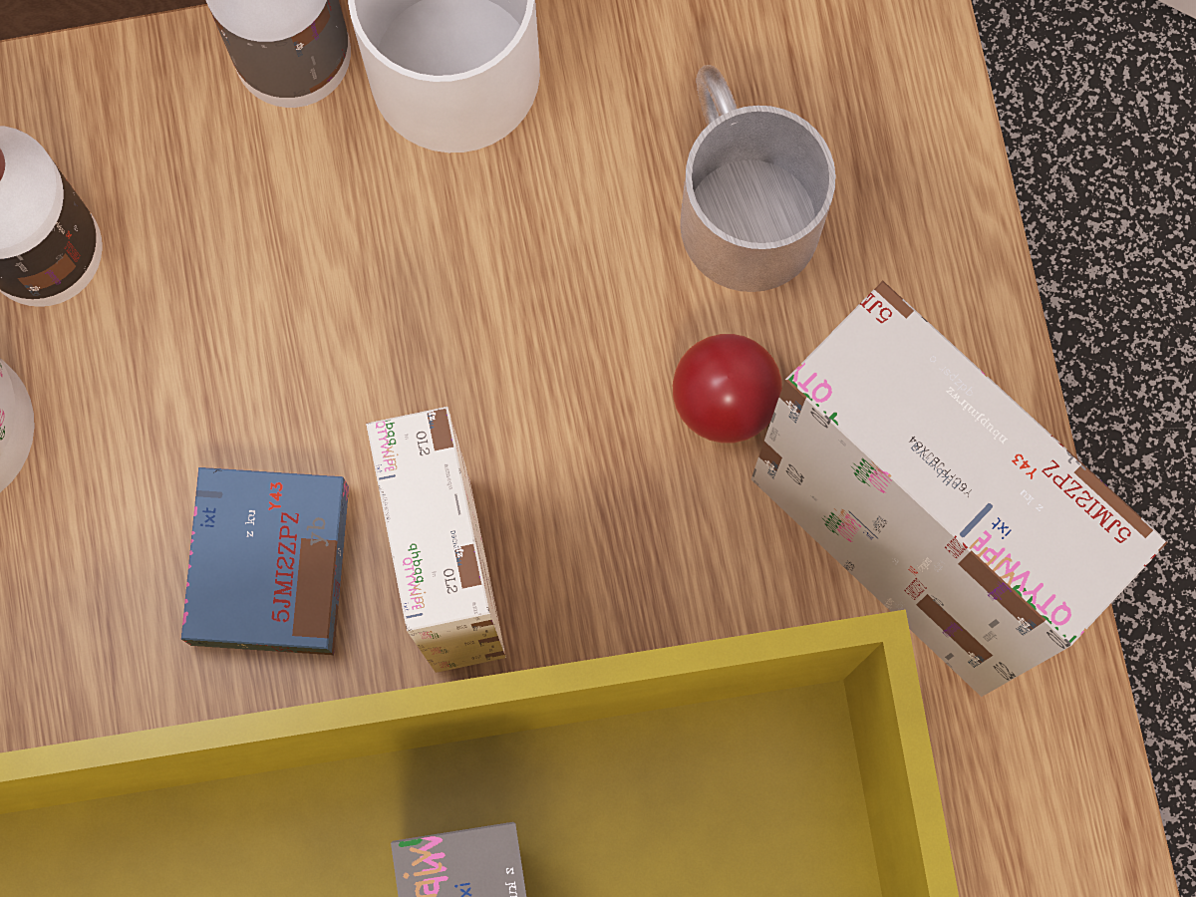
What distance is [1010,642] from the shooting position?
1023 millimetres

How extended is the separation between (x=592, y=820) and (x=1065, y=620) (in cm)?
30.5

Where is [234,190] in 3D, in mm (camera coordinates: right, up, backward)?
(-190, 135, -1219)

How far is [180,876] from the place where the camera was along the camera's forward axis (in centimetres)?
114.7

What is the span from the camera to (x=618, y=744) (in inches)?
45.66

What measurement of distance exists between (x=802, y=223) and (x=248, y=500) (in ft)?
1.04

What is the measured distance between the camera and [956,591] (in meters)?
1.03

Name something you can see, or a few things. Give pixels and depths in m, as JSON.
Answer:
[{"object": "box", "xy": [947, 495], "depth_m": 0.956}]

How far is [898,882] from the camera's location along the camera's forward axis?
1075mm

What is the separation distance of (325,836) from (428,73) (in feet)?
1.31

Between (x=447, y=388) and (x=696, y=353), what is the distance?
134 millimetres

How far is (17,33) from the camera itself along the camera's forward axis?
1.40 m

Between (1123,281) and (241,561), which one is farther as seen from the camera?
(1123,281)

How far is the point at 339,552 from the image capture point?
1.17m

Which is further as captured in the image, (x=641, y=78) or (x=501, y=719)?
(x=641, y=78)

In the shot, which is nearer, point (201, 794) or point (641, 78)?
point (201, 794)

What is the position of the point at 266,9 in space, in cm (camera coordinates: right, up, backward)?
(-15.8, 20.9, -111.1)

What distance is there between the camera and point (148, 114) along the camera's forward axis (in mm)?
1228
